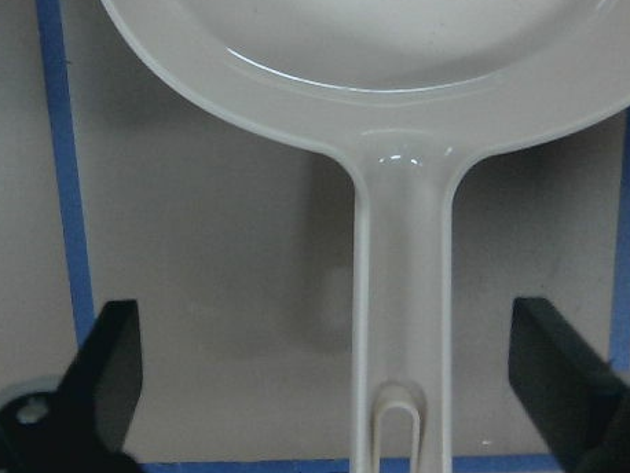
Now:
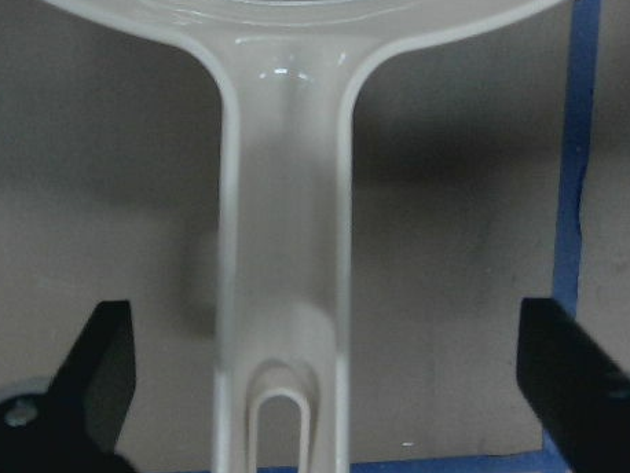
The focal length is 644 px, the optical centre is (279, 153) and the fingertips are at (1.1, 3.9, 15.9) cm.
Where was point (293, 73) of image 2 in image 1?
[406, 159]
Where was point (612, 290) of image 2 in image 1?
out of view
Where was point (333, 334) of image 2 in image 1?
[439, 361]
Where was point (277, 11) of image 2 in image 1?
[386, 98]
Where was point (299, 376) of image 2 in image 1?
[411, 392]
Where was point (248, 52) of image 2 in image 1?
[371, 142]
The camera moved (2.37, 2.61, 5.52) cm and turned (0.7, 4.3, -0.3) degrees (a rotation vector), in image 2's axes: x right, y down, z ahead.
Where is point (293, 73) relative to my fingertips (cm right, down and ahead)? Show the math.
Same point in image 1: (406, 159)
Lens distortion: small
Without the rotation = (406, 159) rotated by (-0.7, -4.3, 0.3) degrees = (356, 167)
Shift in y = 167 − 73 = 94 px
Pixels from centre = 167 − 153 = 14 px
Depth = (focal length × move down − pixels from centre × move ahead) / shift = (644 × 2.61 − 14 × 5.52) / 94 = (1680.84 − 77.28) / 94 = 1603.56 / 94 = 17.1 cm
Right of the camera = (x − centre x) × depth / focal length = (293 − 279) × 17.1 / 644 = 0.4 cm
Down from the camera = (y − centre y) × depth / focal length = (73 − 153) × 17.1 / 644 = -2.1 cm
From the fingertips = (right, down, depth) − fingertips = (0.4, -2.1, 17.1) − (1.1, 3.9, 15.9) = (-0.7, -6.0, 1.2) cm
Would closing now pinch that exact spot? no
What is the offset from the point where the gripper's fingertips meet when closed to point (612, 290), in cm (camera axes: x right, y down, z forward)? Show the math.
Same point in image 1: out of view, so can't triangulate
Depth by eye ≈ 23.8 cm
Right of the camera = (x − centre x) × depth / focal length = (612 − 279) × 23.8 / 644 = 12.3 cm
Down from the camera = (y − centre y) × depth / focal length = (290 − 153) × 23.8 / 644 = 5.1 cm
From the fingertips = (right, down, depth) − fingertips = (12.3, 5.1, 23.8) − (1.1, 3.9, 15.9) = (11.2, 1.2, 7.9) cm
Would closing now pinch that exact spot? no
